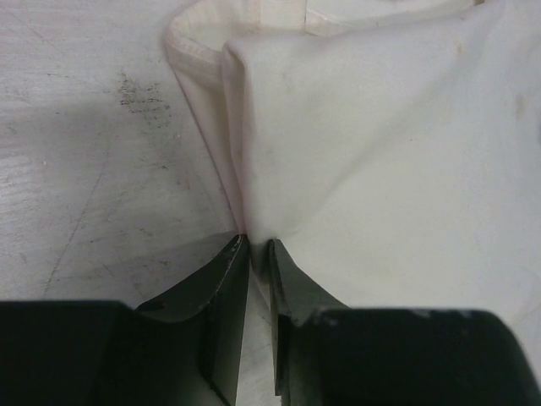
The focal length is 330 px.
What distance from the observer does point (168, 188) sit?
0.135 meters

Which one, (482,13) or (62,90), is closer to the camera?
(62,90)

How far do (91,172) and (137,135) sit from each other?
21 mm

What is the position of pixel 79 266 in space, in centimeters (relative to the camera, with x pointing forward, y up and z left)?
(12.3, -2.2, 7.0)

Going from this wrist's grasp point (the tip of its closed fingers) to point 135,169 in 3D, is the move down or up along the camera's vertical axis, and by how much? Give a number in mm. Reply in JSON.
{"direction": "up", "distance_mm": 32}

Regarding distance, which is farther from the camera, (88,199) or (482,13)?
(482,13)

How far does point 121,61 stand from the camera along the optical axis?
121 millimetres

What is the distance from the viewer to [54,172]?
0.115 meters

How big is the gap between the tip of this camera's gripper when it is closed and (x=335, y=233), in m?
0.053

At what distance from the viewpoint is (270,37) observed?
14.7 centimetres

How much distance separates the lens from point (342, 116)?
0.172 m

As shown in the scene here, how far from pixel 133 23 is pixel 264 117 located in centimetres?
6.2

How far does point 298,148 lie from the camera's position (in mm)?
163

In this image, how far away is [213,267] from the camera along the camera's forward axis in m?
0.104

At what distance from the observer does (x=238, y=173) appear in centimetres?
14.9

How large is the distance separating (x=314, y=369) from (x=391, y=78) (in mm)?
184

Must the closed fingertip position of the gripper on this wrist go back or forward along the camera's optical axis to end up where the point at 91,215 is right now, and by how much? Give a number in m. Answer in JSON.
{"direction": "back", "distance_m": 0.027}

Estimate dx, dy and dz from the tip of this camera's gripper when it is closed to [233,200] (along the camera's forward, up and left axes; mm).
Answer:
(1, 20, 11)

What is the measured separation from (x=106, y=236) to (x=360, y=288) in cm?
14.1

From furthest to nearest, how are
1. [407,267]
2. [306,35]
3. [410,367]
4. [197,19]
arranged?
1. [407,267]
2. [306,35]
3. [197,19]
4. [410,367]

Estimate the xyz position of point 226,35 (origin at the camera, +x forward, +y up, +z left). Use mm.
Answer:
(139, 72, 18)

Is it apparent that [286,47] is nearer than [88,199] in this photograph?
No

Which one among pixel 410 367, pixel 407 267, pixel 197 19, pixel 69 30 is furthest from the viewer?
pixel 407 267

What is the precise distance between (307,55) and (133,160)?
0.303 feet

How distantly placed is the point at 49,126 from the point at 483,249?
0.293 m

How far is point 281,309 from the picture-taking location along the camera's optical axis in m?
0.072

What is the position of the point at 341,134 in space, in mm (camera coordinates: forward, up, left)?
(174, 38, -38)
